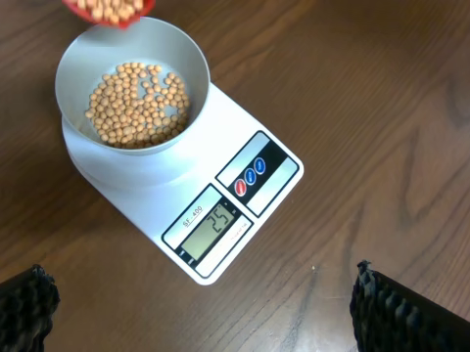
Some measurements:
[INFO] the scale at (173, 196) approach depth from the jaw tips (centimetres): 17.9
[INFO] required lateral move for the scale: left
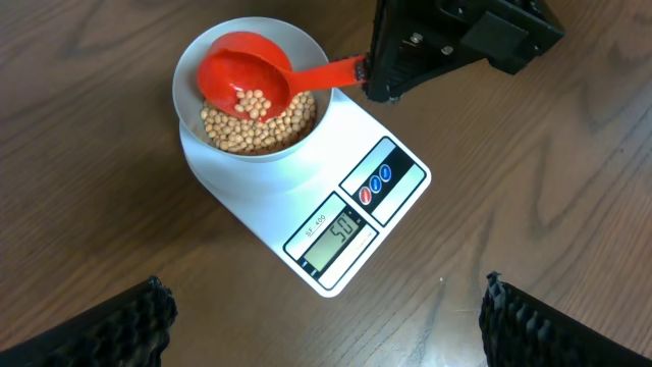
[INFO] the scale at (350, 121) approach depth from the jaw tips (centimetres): 23.4
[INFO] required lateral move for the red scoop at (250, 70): left
